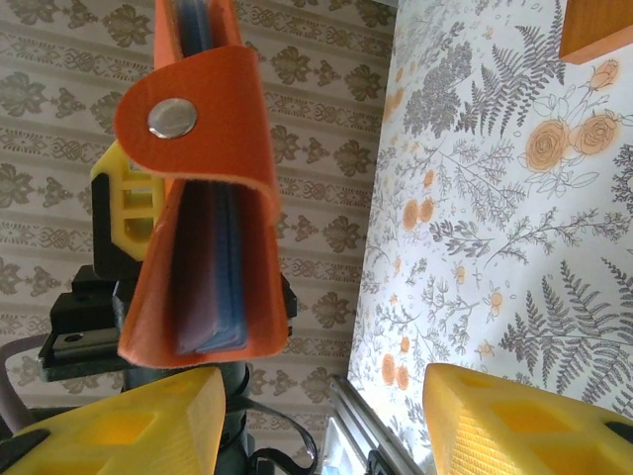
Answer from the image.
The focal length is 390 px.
Q: To push the silver snap off the farther of the photo's left and right edges, which side of it do I poke, right or left?
A: Left
Q: Sliding the silver snap straight sideways out of the frame, which way is the longer trip, left or right?
A: Right
